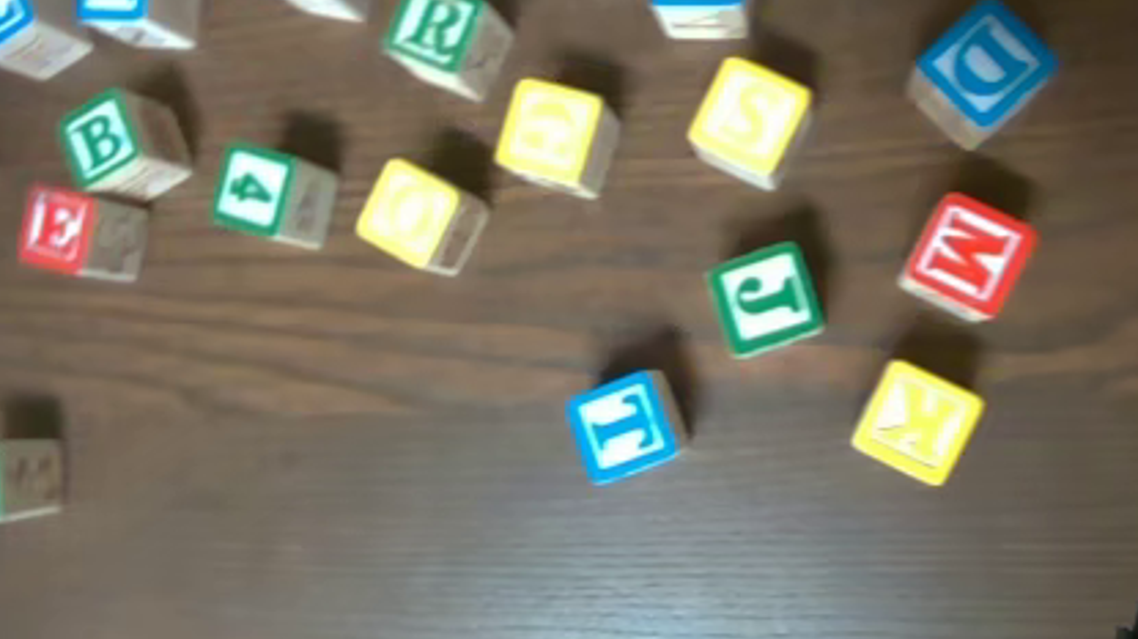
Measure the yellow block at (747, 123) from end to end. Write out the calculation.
True size ≈ 3.1 cm
Edges: (729, 160), (773, 72)
Size in pixels = sqrt((773 - 729)^2 + (160 - 72)^2) = 98 px
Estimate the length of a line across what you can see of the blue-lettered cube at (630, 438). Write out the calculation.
True size ≈ 3.1 cm
Edges: (612, 381), (641, 470)
Size in pixels = sqrt((641 - 612)^2 + (470 - 381)^2) = 94 px
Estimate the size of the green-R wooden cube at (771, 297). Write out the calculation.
True size ≈ 3.1 cm
Edges: (718, 315), (812, 284)
Size in pixels = sqrt((812 - 718)^2 + (315 - 284)^2) = 99 px
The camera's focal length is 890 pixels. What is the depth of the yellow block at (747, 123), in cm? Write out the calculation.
Depth = focal length * true size / size in pixels = 890 * 3.1 / 98 = 28.2 cm
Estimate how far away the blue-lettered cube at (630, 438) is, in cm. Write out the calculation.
Depth = focal length * true size / size in pixels = 890 * 3.1 / 94 = 29.4 cm
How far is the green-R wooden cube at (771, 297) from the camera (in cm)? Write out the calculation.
Depth = focal length * true size / size in pixels = 890 * 3.1 / 99 = 27.9 cm
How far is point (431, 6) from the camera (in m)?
0.306
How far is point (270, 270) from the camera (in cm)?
35.3
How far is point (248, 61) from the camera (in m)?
0.354
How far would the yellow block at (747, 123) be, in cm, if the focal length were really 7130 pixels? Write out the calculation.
Depth = focal length * true size / size in pixels = 7130 * 3.1 / 98 = 225.5 cm
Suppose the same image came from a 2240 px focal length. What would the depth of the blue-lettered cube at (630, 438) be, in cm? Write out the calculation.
Depth = focal length * true size / size in pixels = 2240 * 3.1 / 94 = 73.9 cm
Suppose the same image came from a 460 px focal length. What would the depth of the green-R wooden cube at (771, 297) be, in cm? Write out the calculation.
Depth = focal length * true size / size in pixels = 460 * 3.1 / 99 = 14.4 cm
